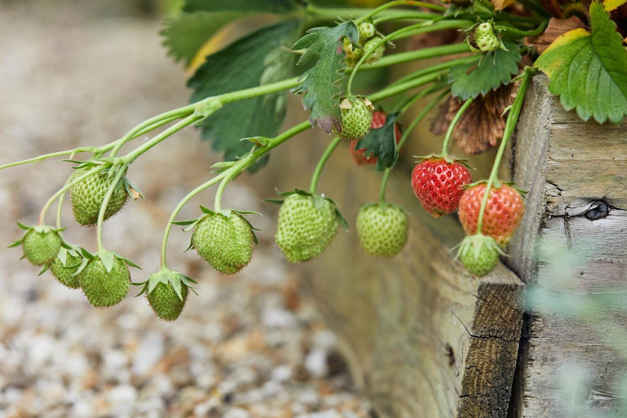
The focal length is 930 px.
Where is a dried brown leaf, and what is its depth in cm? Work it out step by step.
Location: (476, 120)
Edges: (435, 134), (517, 90)
Apparent span = √((517 − 435)² + (134 − 90)²) = 93 px
Real span ≈ 4.3 cm
Depth = focal length × real span ÷ apparent span = 930 × 4.3 ÷ 93 = 43.0 cm
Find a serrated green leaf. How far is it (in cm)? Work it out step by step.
Location: (242, 76)
Edges: (224, 158), (267, 26)
Apparent span = √((267 − 224)² + (158 − 26)²) = 139 px
Real span ≈ 7.3 cm
Depth = focal length × real span ÷ apparent span = 930 × 7.3 ÷ 139 = 48.8 cm
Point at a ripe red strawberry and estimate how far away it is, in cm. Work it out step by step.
Location: (494, 213)
Edges: (459, 204), (521, 217)
Apparent span = √((521 − 459)² + (217 − 204)²) = 63 px
Real span ≈ 2.5 cm
Depth = focal length × real span ÷ apparent span = 930 × 2.5 ÷ 63 = 36.9 cm
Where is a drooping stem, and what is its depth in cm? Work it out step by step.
Location: (504, 141)
Edges: (476, 231), (529, 67)
Apparent span = √((529 − 476)² + (231 − 67)²) = 172 px
Real span ≈ 7.2 cm
Depth = focal length × real span ÷ apparent span = 930 × 7.2 ÷ 172 = 38.9 cm
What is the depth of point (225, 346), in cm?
63.9
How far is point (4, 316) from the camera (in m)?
0.652
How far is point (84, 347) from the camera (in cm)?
62.5
